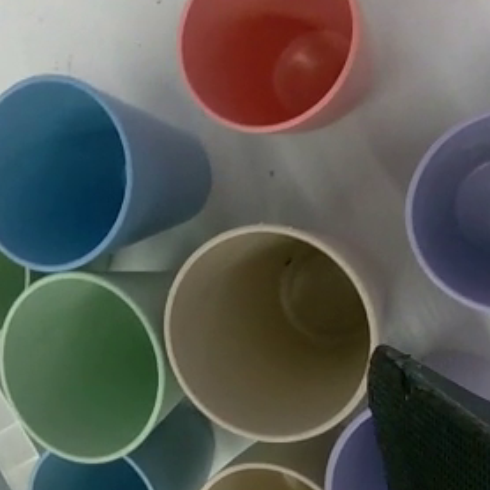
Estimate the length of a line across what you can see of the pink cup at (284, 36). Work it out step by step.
True size ≈ 7.9 cm
Edge pixels: (180, 36), (365, 36)
Size in pixels = 365 - 180 = 185 px
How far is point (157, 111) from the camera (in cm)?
42.0
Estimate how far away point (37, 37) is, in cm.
45.1
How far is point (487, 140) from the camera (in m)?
0.312
